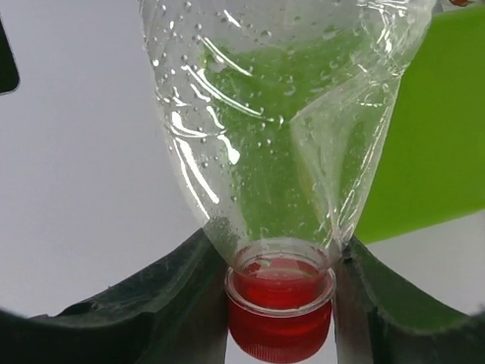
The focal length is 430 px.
the red cap seen at 278,292 width (inches) ... 1
depth of the red cap seen at 278,292 (inches) ... 4
